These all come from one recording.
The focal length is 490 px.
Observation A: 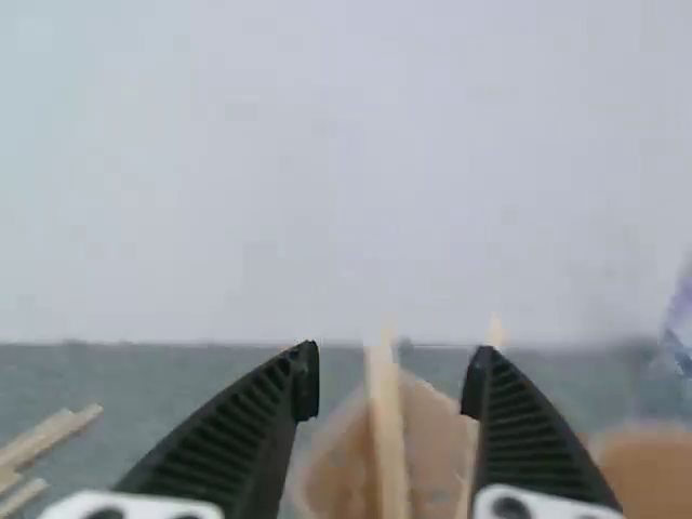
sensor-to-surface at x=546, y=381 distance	441 millimeters
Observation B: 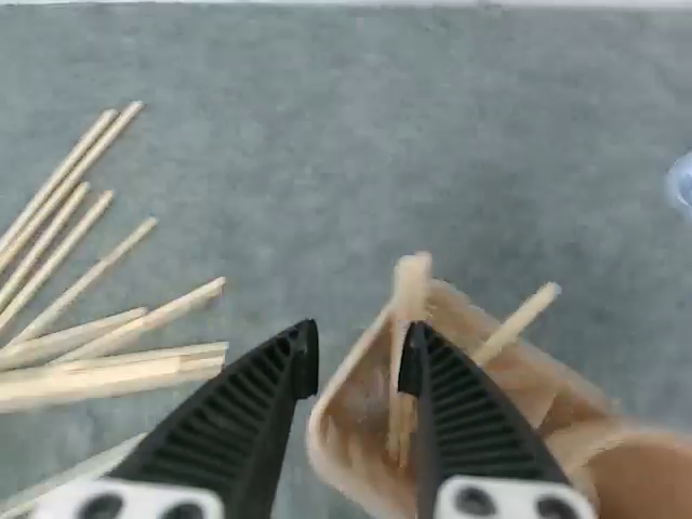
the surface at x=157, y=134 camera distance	367 millimeters
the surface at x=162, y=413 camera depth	316 millimeters
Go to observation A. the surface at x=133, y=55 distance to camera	350 millimeters
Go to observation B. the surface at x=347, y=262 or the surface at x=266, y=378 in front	the surface at x=266, y=378
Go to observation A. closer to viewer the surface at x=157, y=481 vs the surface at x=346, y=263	the surface at x=157, y=481
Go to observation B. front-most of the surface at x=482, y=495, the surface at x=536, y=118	the surface at x=482, y=495
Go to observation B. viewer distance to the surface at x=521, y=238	355 millimeters
